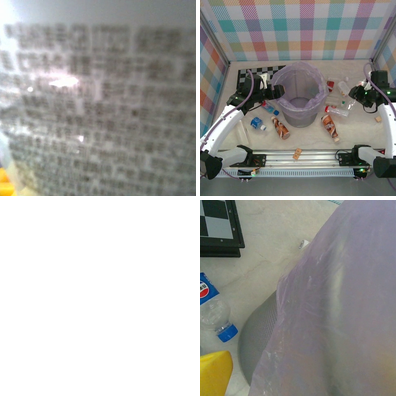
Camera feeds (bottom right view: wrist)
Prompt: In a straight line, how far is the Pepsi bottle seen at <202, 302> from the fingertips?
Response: 8.1 inches

